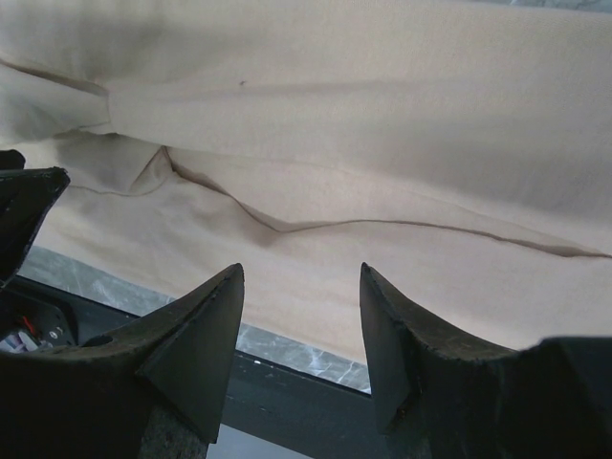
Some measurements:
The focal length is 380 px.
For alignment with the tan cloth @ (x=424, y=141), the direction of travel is right.
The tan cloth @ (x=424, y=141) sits 0.184 metres from the camera.
